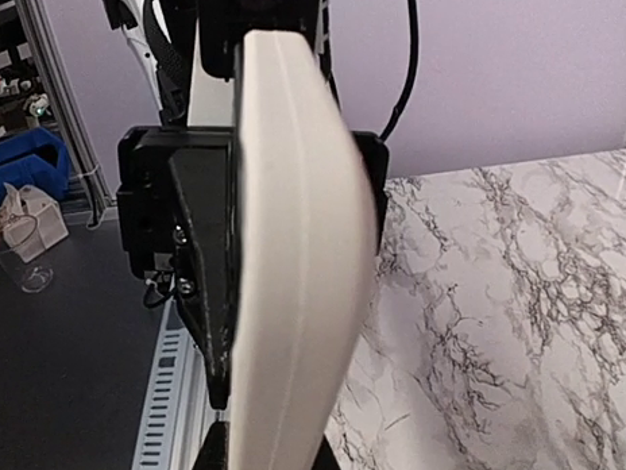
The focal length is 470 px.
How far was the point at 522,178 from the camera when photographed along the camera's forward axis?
69.6 cm

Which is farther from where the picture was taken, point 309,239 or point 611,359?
point 611,359

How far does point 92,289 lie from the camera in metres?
0.60

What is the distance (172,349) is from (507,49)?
0.66 m

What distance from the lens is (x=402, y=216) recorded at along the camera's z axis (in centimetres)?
65.9

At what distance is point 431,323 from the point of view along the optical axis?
50.4cm

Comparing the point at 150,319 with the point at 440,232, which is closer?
the point at 150,319

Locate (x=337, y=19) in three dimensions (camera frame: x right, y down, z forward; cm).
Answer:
(4.1, -30.7, 61.9)

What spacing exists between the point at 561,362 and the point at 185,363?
0.41 m

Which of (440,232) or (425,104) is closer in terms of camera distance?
(440,232)

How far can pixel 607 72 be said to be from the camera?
69.7 centimetres

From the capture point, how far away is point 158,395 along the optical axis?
18.06 inches

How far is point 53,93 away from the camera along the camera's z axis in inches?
24.51

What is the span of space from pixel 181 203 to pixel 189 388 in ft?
1.26

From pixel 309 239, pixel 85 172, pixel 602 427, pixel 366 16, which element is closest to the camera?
pixel 309 239

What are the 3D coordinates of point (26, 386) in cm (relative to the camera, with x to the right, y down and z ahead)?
(-33.8, 19.0, 46.5)

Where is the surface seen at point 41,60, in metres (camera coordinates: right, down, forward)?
(-0.411, -0.265, 0.587)

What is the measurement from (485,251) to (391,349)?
197 millimetres

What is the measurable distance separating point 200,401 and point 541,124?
70.7cm

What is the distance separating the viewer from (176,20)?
204 millimetres

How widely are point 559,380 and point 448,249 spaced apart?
23.0 cm

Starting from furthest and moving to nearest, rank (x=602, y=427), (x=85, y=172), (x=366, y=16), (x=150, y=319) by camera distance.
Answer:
(x=85, y=172) → (x=366, y=16) → (x=150, y=319) → (x=602, y=427)

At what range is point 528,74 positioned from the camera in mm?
695
